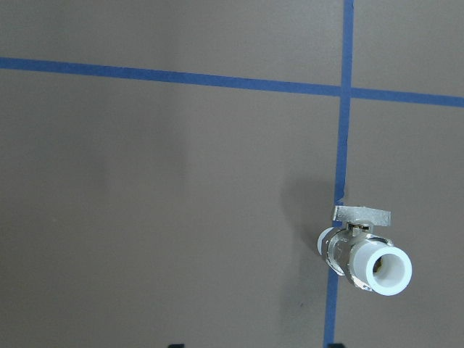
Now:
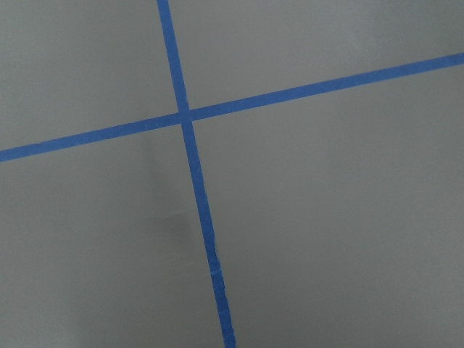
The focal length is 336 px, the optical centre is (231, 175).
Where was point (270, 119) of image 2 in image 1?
out of view
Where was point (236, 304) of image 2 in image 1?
out of view
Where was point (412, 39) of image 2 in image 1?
[155, 47]
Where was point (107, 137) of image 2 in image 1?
out of view
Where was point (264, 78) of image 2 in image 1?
[1, 42]
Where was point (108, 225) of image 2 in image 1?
out of view
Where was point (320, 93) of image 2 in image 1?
[51, 72]
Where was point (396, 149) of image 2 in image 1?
[106, 145]
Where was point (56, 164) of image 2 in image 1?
out of view
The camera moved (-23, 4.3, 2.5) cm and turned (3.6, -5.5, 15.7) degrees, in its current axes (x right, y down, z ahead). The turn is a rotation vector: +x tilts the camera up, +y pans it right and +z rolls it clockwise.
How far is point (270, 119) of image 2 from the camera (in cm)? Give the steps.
Same point in image 1: out of view, so can't triangulate
Estimated depth ≈ 29.9 cm
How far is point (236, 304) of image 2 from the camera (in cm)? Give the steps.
Same point in image 1: out of view, so can't triangulate
Estimated depth ≈ 29.0 cm
